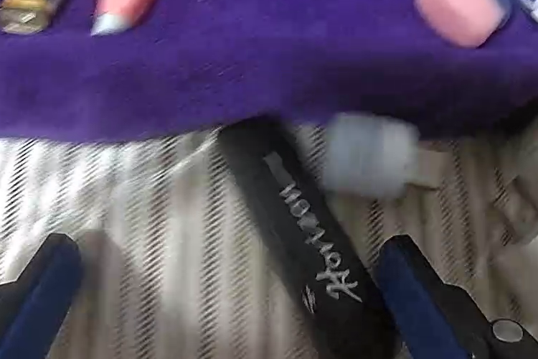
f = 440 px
Where in the image do you see a purple towel, and how far from the camera (in mm)? If something is missing from the image, reply "null". (271,54), 106mm
Find a black case and give the pixel. If something is missing from the image, reply "null". (318,256)
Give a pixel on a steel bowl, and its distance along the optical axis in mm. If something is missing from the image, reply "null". null
I'm about to grab the small white plug. How wide is it? Use mm. Roughly is fine. Tell me briefly. If something is missing from the image, reply "null". Something like 23mm.
